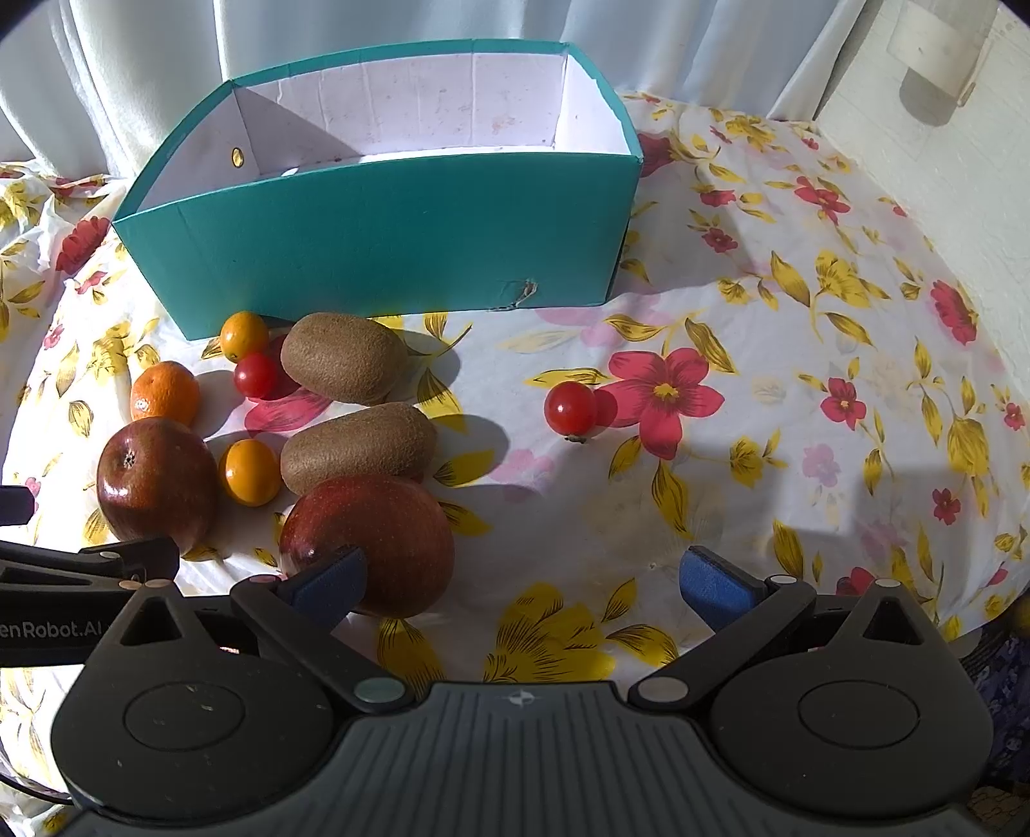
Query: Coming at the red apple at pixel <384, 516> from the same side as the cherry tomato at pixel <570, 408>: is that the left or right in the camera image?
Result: right
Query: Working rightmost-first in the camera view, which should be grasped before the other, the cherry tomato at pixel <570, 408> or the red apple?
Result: the cherry tomato
